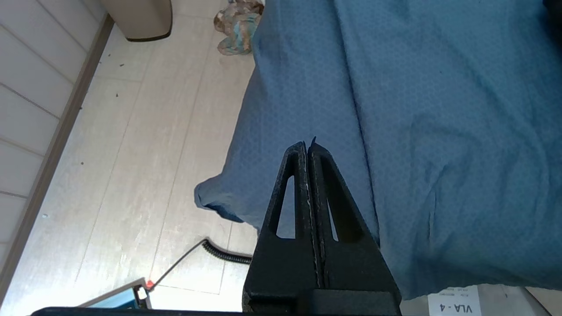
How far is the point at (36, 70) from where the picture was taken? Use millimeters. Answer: approximately 826 millimeters
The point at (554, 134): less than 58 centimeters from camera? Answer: yes
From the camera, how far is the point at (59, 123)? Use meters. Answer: approximately 0.926 meters
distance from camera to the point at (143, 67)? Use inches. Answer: approximately 39.1 inches
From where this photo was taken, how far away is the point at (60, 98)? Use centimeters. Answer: approximately 92.3 centimeters
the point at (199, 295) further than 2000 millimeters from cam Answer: no
